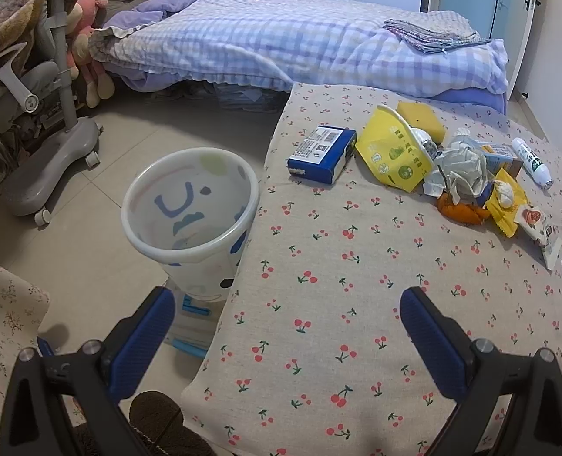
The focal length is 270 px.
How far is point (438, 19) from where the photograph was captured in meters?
0.996

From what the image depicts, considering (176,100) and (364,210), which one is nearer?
(364,210)

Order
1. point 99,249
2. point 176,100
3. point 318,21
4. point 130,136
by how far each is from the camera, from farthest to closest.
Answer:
point 176,100
point 130,136
point 99,249
point 318,21

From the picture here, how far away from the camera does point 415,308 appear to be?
9.2 cm

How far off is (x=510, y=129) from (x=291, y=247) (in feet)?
1.819

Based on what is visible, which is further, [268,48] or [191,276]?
[268,48]

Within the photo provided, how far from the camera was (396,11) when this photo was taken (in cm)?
100.2

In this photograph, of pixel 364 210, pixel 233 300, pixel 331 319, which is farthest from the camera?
pixel 364 210

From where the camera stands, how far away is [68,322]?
0.498m

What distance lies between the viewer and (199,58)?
2.330 feet

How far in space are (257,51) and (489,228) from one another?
2.206ft

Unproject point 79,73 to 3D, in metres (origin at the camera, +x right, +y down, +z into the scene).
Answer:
(-1.129, -0.833, 0.974)

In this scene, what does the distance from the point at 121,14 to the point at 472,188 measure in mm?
1598

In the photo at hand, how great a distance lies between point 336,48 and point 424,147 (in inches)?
16.72

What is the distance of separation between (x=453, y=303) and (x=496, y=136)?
0.409 meters

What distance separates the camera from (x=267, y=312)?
0.223 meters

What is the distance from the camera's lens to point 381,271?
0.235 meters

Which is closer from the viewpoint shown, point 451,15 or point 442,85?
point 442,85

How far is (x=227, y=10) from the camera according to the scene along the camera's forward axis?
87.0cm

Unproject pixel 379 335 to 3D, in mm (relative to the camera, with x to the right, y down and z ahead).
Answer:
(80, 89, 198)

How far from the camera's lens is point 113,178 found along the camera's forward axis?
0.821 m

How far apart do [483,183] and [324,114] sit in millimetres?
278

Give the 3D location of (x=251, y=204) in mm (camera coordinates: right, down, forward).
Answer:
(-34, -27, 309)
